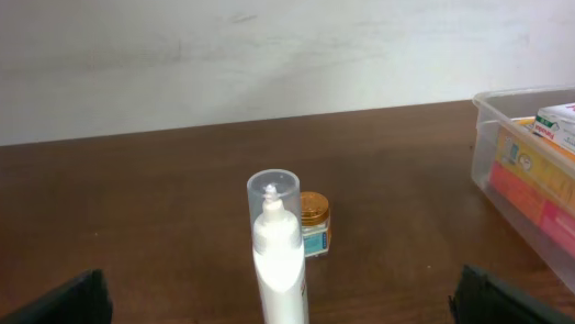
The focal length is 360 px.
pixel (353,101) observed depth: 62.6 cm.
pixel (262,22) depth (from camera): 55.5 cm.
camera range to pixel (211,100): 61.3 cm.
